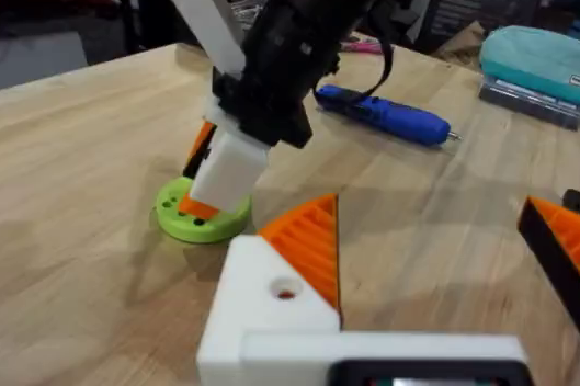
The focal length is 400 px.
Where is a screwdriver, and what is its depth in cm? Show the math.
Pixel: (402, 121)
Edges: (317, 97), (461, 138)
Size in pixels = √((461 - 317)² + (138 - 97)²) = 150 px
Physical size ≈ 23.0 cm
Distance = focal length · physical size / size in pixels = 400 · 23.0 / 150 = 61.3 cm
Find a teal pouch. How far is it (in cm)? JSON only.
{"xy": [532, 57], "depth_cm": 75.8}
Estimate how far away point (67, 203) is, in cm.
38.0
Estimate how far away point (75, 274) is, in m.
0.32
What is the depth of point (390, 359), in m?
0.11
